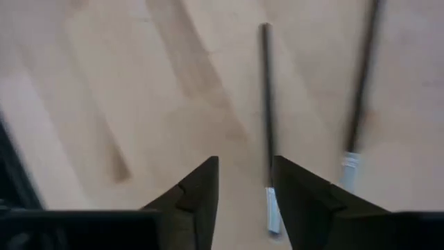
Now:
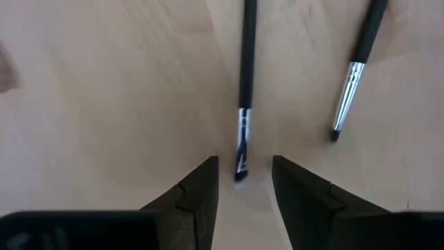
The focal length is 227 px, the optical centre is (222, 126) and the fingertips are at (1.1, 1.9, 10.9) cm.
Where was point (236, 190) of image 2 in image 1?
[272, 245]
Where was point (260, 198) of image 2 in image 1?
out of view
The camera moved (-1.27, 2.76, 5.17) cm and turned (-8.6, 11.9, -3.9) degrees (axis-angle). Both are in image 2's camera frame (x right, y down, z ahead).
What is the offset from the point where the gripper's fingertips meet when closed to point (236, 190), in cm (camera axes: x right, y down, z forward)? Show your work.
In image 1: (272, 245)
Lens distortion: small
Without the rotation = (272, 245) rotated by (8.6, -11.9, 3.9) degrees = (216, 204)
Parallax in x = 216 - 236 = -20 px
Pixels from centre = 216 - 222 = -6 px
Depth = (focal length · move right - pixels from centre · move ahead) / parallax = (227 · (-1.27) - (-6) · 5.17) / (-20) = (-288.29 - (-31.02)) / (-20) = -257.27 / (-20) = 12.9 cm
Right of the camera = (x - centre x) · depth / focal length = (236 - 222) · 12.9 / 227 = 0.8 cm
Down from the camera = (y - centre y) · depth / focal length = (190 - 126) · 12.9 / 227 = 3.6 cm
From the fingertips = (right, down, depth) - fingertips = (0.8, 3.6, 12.9) - (1.1, 1.9, 10.9) = (-0.3, 1.7, 2.0) cm
Is that point where the fingertips would close? no
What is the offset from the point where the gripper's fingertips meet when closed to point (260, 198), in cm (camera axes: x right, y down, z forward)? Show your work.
In image 1: out of view, so can't triangulate
Estimated depth ≈ 11.9 cm
Right of the camera = (x - centre x) · depth / focal length = (260 - 222) · 11.9 / 227 = 2.0 cm
Down from the camera = (y - centre y) · depth / focal length = (198 - 126) · 11.9 / 227 = 3.8 cm
From the fingertips = (right, down, depth) - fingertips = (2.0, 3.8, 11.9) - (1.1, 1.9, 10.9) = (0.9, 1.9, 1.0) cm
Is that point where the fingertips would close? no
